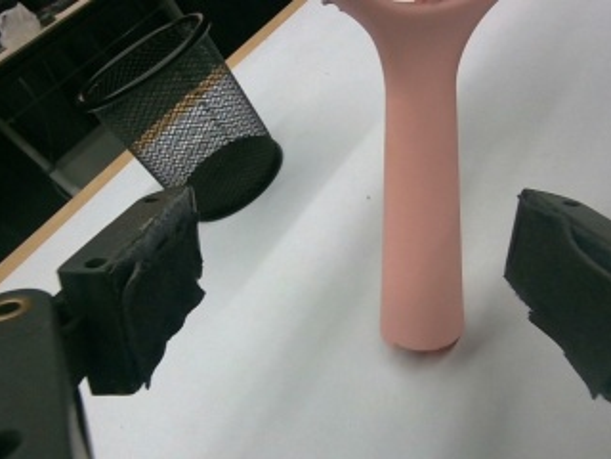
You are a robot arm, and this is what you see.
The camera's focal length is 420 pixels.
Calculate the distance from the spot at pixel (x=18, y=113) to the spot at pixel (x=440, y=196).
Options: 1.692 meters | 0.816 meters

1.692 meters

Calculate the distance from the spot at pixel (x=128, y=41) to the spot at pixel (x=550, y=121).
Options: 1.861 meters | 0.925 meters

1.861 meters

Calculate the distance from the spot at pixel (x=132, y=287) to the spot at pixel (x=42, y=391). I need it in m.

0.025 meters.

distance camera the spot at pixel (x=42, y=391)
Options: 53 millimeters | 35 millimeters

53 millimeters

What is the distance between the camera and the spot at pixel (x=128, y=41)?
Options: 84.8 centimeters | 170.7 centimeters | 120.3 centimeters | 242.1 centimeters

170.7 centimeters

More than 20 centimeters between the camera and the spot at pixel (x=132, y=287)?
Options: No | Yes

No

